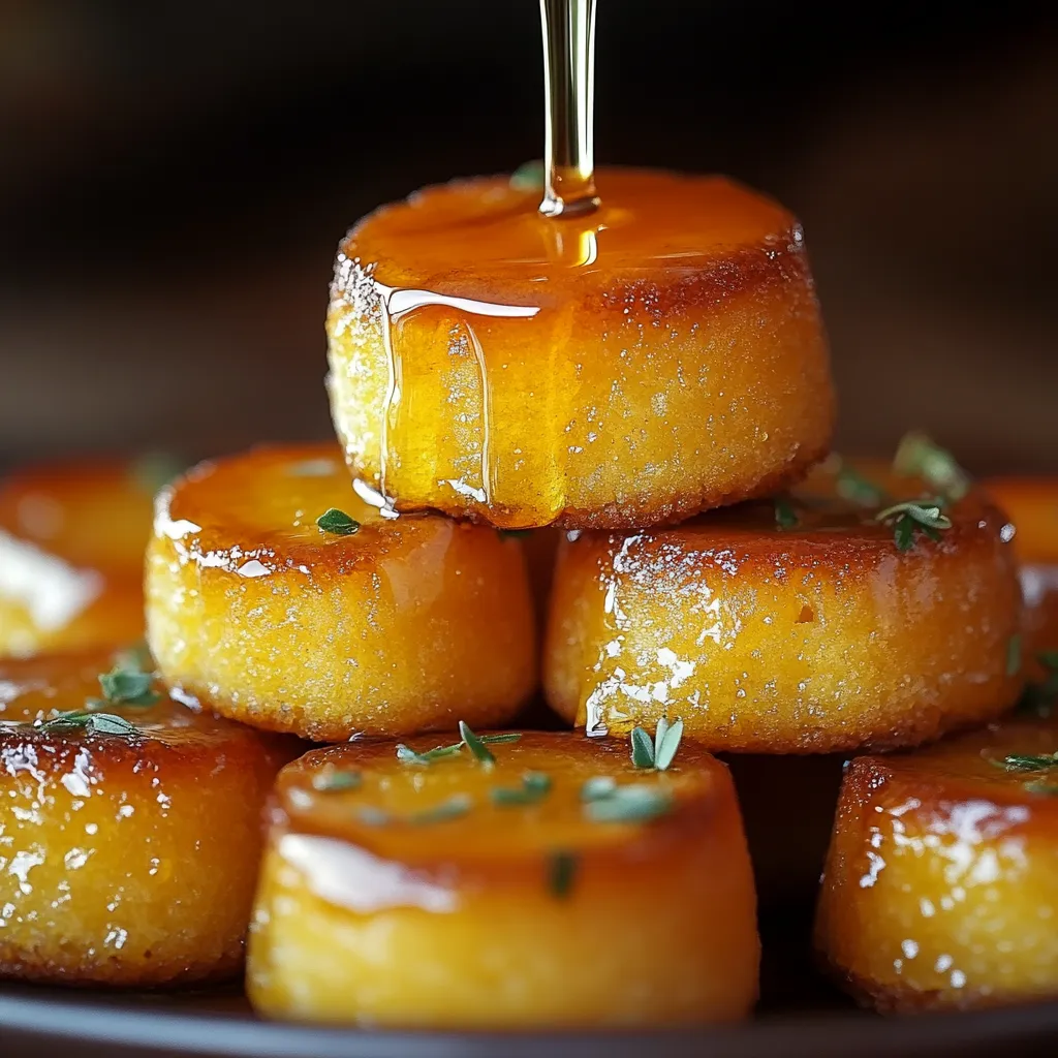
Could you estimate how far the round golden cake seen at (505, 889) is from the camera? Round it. Approx. 22 cm.
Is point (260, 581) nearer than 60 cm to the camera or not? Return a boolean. True
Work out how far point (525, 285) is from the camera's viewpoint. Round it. Approx. 26 cm.
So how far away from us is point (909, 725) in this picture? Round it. Approx. 27 cm.
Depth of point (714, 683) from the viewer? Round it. Approx. 26 cm.
